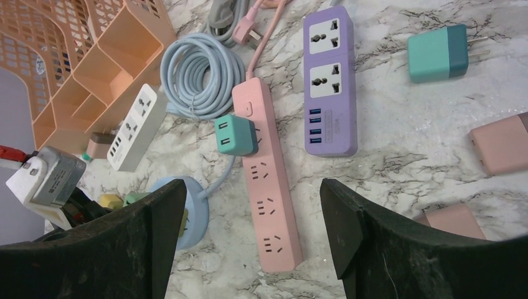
Query: In the camera image, which way does the gripper travel when it goes straight from the round blue socket hub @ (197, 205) over to the teal USB plug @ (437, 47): left or right?
Result: right
Query: If y increases upward from the bottom of the image, is the y of the purple power strip @ (330, 118) minus the y of the round blue socket hub negative or positive?
Result: positive
Query: If the pink power strip @ (264, 170) and the teal USB plug traded places in a tray, with the teal USB plug moving to where the pink power strip @ (264, 170) is, which way in the image would the teal USB plug move, right or left?
Result: left
Query: The gripper is over the round blue socket hub and must go to the purple power strip @ (330, 118). Which way across the image should it move, right or left?
Result: right
Query: Suppose the picture were reflected as in a mirror. Where would the purple power strip @ (330, 118) sit relative to the gripper, right or left?
Result: left
